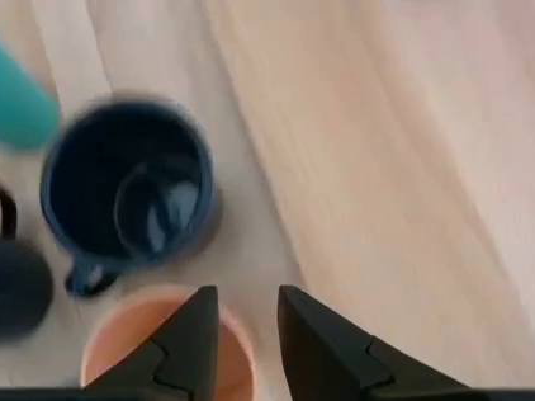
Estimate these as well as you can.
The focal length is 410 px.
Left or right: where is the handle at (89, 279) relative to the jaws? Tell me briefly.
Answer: left
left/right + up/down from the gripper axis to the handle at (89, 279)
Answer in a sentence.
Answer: The sideways and vertical offset from the gripper's axis to the handle at (89, 279) is 3.5in to the left and 2.4in down.
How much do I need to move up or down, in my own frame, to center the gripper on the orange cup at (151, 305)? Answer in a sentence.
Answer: Go 1.5in down.
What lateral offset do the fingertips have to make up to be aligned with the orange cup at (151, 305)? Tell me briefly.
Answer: 1.5in to the left, more or less.
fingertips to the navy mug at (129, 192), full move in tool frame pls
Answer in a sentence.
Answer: Go 3.1in to the left, 1.1in down and 8.4in forward.
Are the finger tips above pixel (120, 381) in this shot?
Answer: Yes.
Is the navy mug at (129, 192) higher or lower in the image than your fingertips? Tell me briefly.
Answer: The navy mug at (129, 192) is higher in the image.
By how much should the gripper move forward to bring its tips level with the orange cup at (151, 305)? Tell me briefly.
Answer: Approx. 2.5in.
